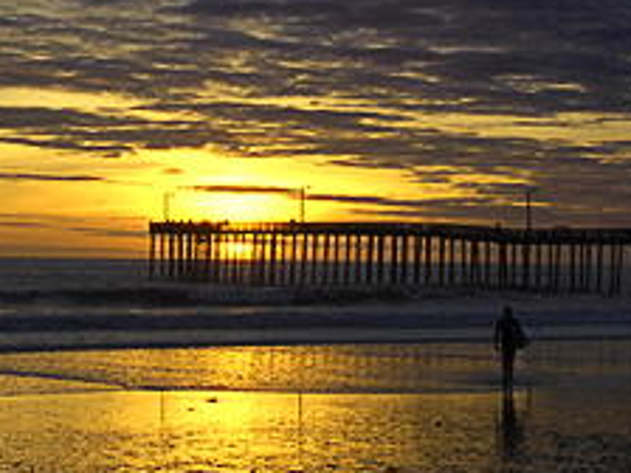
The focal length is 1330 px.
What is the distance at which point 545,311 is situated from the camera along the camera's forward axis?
5093 cm

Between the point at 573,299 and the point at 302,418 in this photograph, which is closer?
the point at 302,418

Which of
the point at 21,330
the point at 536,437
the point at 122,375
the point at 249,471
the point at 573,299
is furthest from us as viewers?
the point at 573,299

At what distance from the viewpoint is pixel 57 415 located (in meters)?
18.6

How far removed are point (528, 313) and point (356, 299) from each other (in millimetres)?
24436

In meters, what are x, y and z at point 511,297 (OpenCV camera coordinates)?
(11.01, 3.39, 74.77)

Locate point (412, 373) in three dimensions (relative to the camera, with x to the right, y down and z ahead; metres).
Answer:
(1.86, 2.59, 25.51)

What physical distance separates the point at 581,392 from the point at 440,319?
23524 millimetres

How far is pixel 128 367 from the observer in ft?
88.0

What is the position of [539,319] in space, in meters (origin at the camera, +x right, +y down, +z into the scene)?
(7.53, 2.78, 44.71)

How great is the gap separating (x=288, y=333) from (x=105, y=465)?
24.3 meters

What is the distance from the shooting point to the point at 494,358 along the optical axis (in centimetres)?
2893

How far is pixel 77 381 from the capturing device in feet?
77.9

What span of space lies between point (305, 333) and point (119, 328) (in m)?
5.67

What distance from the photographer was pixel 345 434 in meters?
16.3

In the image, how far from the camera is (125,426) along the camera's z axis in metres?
17.3

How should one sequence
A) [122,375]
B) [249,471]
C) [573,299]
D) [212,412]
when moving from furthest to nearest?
1. [573,299]
2. [122,375]
3. [212,412]
4. [249,471]

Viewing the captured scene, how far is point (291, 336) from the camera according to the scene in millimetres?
36903

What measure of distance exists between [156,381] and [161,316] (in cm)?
2094

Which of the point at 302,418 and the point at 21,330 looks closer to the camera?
the point at 302,418

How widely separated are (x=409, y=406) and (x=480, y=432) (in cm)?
310

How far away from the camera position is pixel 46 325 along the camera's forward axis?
129 feet
